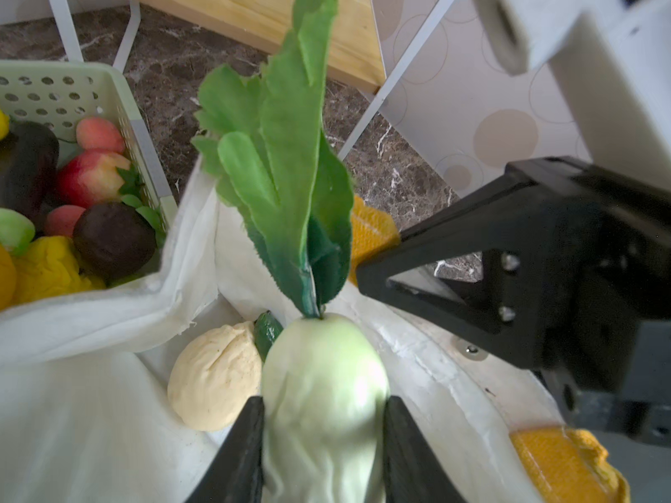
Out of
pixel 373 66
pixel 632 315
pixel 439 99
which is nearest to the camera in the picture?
pixel 632 315

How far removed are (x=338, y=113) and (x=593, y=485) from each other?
1.694 ft

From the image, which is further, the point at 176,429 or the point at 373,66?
the point at 373,66

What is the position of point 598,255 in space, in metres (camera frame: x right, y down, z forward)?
(0.088, 0.001, 0.098)

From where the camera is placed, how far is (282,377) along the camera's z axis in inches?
3.36

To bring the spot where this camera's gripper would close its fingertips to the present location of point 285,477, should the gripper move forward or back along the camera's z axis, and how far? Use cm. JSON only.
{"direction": "back", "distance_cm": 1.7}

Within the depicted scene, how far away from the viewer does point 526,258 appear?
104 mm

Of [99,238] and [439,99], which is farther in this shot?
[439,99]

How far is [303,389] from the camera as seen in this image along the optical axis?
0.268 feet

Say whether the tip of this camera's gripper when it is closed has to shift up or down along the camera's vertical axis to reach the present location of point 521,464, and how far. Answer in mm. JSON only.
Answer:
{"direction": "down", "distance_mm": 56}

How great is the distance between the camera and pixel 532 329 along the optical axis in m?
0.112

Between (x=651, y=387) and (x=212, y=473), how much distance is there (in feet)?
0.393

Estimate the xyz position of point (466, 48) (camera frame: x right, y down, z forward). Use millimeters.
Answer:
(225, -327, 496)

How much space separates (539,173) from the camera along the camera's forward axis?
12.1cm

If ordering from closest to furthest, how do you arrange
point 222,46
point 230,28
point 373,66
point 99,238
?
point 99,238
point 230,28
point 373,66
point 222,46

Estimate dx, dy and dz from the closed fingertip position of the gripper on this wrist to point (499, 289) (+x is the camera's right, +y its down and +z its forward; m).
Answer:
(0.072, -0.037, 0.024)

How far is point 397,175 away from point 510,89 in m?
0.229

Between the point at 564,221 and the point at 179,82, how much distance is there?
0.467 m

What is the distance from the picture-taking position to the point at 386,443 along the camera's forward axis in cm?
8.4

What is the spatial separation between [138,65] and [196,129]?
11.4cm

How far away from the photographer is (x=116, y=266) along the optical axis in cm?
22.3

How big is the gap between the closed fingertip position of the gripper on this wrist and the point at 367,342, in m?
0.027

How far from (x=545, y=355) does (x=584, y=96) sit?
0.292 feet

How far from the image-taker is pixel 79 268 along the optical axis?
0.696 feet

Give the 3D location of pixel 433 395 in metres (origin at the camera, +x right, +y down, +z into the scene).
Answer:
(0.060, 0.082, 0.175)

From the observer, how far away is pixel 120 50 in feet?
1.192
